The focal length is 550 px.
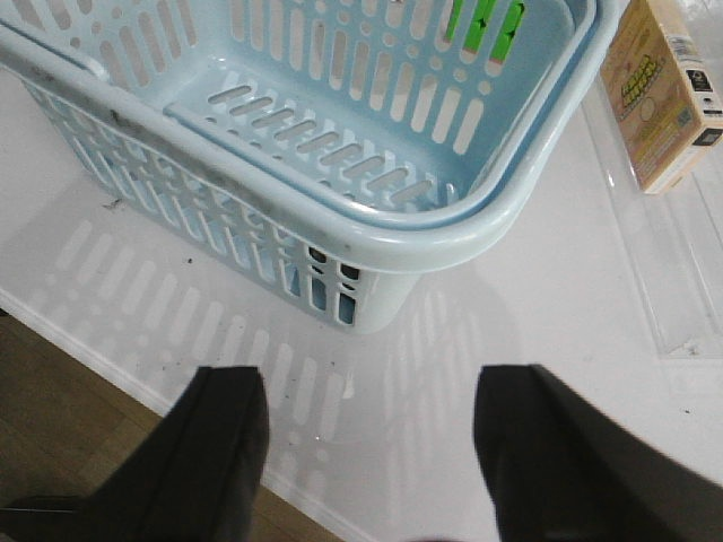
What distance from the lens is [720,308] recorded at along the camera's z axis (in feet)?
1.388

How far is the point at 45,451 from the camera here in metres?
1.038

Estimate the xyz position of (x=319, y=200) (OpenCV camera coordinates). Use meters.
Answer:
(-0.015, -0.022, 0.211)

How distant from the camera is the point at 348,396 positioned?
0.365 metres

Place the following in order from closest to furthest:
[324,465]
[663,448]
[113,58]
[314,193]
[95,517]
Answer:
[95,517] < [314,193] < [324,465] < [663,448] < [113,58]

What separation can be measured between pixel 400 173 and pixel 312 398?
7.55 inches

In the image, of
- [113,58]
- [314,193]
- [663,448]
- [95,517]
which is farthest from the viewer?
[113,58]

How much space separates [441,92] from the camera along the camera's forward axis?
0.400 metres

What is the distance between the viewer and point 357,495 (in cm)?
33.8

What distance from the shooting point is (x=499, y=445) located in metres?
0.095

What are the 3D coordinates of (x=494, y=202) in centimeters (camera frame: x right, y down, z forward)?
(5.3, -2.2, 21.8)

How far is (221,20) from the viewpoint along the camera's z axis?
18.07 inches

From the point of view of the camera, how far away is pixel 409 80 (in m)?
0.418

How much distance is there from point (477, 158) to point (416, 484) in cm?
23.2

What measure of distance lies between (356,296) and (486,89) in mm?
179

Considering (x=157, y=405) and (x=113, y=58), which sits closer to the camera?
(x=157, y=405)

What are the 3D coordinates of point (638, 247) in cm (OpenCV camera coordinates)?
(22.2, -0.8, 44.3)

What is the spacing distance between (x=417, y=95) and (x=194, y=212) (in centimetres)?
18.6

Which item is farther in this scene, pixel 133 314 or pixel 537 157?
pixel 133 314

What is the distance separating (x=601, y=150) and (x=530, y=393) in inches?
17.35

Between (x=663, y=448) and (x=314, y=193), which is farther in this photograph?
(x=663, y=448)

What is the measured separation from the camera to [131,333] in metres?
0.371

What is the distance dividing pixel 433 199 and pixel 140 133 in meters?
0.258
